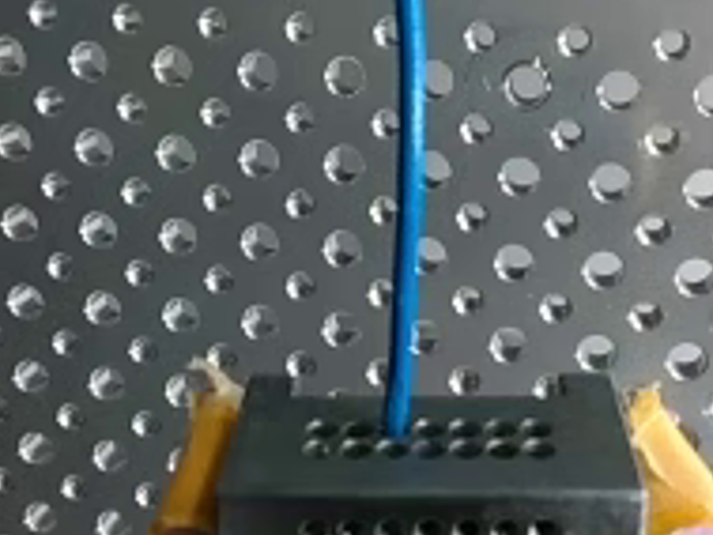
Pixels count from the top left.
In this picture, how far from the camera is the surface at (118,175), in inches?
Somewhere near 10.6 in.
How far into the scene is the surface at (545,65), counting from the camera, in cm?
The depth is 24.1 cm.
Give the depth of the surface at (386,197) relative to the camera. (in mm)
Roughly 258 mm from the viewpoint.
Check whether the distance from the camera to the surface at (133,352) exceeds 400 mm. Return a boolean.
false
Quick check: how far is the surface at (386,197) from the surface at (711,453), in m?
0.095 m
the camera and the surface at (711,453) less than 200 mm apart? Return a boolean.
false
